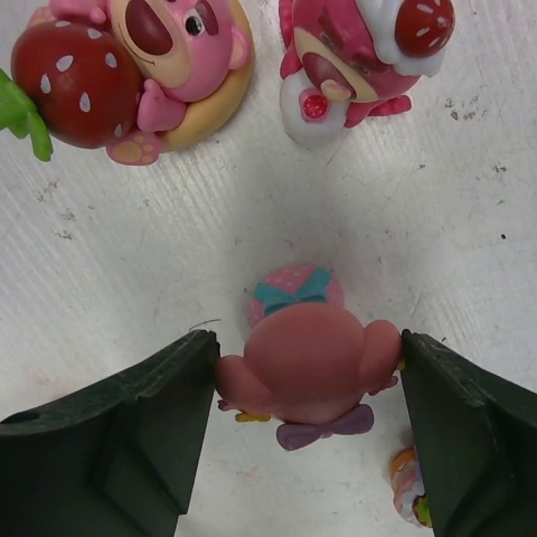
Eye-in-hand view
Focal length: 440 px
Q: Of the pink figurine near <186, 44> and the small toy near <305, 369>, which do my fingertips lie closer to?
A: the small toy
